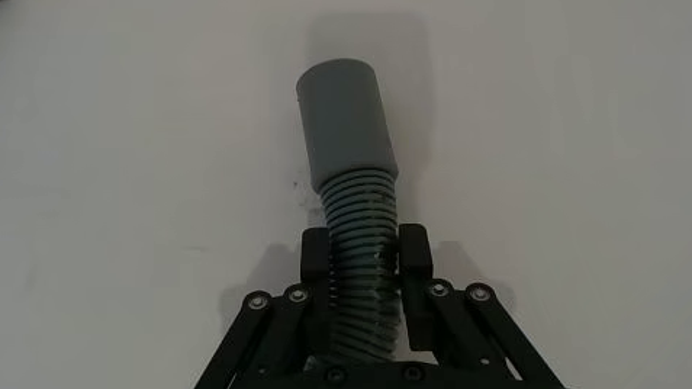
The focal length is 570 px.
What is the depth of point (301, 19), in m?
0.217
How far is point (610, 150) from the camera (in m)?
0.185
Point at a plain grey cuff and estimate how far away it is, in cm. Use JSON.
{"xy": [343, 121], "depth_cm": 17.2}
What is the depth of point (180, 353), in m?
0.171
